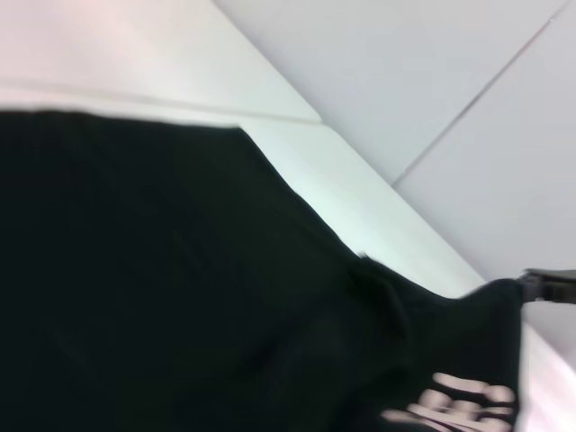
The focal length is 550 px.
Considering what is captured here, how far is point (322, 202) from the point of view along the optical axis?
68.4 cm

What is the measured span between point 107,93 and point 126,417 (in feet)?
1.120

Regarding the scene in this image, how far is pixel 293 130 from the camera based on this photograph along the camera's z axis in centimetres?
81.8

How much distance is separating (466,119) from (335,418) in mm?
650

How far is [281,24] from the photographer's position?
39.78 inches

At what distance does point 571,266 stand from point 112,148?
0.711 m

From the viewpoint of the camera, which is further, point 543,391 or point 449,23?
point 449,23

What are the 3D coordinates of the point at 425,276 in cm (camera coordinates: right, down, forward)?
(18.8, 7.6, 72.3)

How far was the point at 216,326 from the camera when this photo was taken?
37.4 centimetres

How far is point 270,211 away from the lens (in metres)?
0.553

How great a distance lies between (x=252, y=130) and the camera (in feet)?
2.324

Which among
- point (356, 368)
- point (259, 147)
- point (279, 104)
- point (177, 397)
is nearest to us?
point (177, 397)

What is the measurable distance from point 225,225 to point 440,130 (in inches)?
21.96

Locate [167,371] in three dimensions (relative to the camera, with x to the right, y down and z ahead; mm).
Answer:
(-66, 89, 320)

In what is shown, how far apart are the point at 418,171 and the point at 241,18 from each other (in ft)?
1.448

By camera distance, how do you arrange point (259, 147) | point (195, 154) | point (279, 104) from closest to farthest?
point (195, 154)
point (259, 147)
point (279, 104)

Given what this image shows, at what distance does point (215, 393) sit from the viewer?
0.331 metres

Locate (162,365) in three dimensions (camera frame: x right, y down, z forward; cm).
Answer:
(-6.9, 8.6, 32.0)

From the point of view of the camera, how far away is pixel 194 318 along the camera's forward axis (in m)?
0.367

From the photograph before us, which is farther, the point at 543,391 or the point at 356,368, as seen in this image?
the point at 543,391

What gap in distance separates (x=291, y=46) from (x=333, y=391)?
75.6 centimetres

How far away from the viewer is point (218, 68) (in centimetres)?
79.6

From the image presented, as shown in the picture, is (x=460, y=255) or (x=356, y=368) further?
(x=460, y=255)
